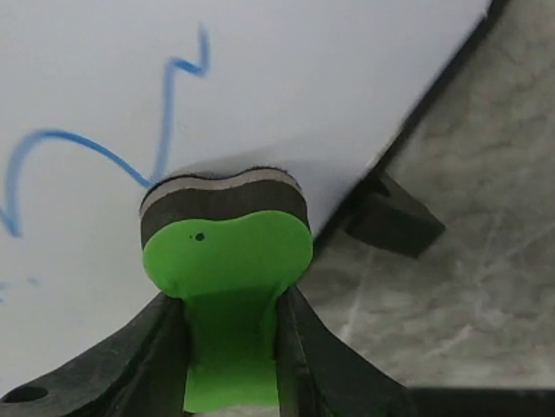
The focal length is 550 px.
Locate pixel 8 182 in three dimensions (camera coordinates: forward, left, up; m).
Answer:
(0.120, 0.061, 0.006)

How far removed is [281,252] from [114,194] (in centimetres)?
4.4

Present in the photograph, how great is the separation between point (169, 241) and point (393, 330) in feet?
0.34

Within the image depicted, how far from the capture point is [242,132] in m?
0.13

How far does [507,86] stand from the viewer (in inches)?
6.51

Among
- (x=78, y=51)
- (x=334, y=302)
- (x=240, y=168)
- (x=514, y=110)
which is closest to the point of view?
(x=78, y=51)

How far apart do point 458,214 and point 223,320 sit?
88mm

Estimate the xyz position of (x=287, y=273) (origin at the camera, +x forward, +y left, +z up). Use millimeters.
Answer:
(123, -2, -15)

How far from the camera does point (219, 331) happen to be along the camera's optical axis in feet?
0.43

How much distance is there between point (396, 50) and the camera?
4.83 inches

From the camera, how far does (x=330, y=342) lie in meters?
0.10

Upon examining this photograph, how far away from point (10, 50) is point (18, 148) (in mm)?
21

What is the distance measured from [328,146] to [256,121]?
0.75 inches

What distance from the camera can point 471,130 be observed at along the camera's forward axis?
17.0 centimetres

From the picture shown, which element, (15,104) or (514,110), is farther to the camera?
(514,110)

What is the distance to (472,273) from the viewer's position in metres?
0.18

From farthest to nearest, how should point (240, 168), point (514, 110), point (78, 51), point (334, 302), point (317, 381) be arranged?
point (334, 302)
point (514, 110)
point (240, 168)
point (78, 51)
point (317, 381)

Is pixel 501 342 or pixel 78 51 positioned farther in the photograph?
pixel 501 342

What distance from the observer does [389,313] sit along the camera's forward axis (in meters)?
0.19

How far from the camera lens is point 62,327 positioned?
0.14m

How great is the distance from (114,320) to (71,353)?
1.6 centimetres

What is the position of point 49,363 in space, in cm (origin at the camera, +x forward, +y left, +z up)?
(14.7, 6.4, -4.3)

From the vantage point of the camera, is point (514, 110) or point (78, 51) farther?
point (514, 110)
